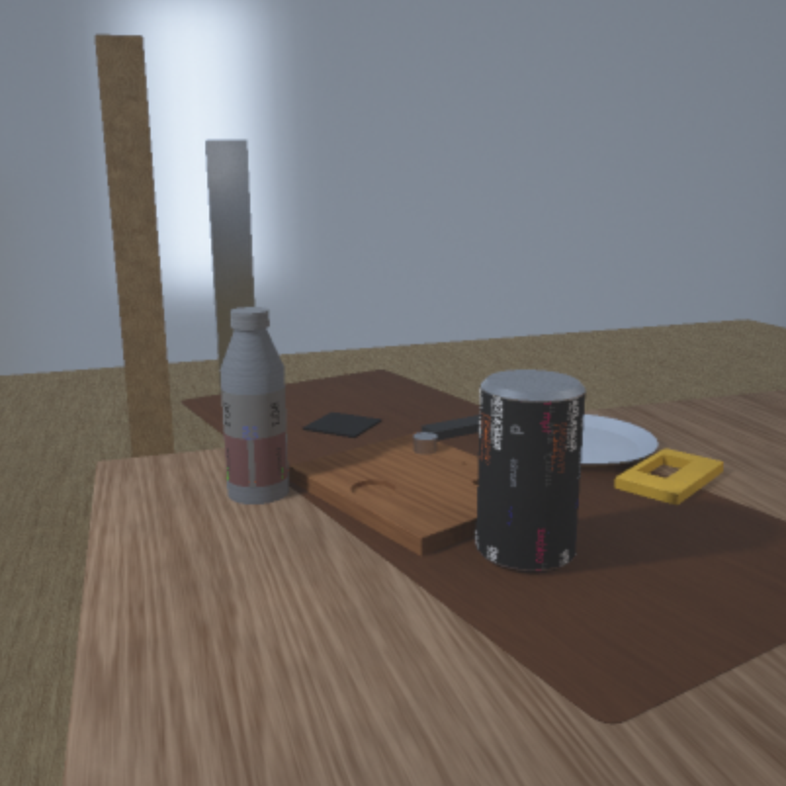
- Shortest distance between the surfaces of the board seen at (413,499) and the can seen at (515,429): 6 millimeters
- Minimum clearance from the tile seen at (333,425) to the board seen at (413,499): 54 millimeters
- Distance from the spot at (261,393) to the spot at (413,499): 142 millimeters
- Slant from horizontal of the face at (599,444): 0°
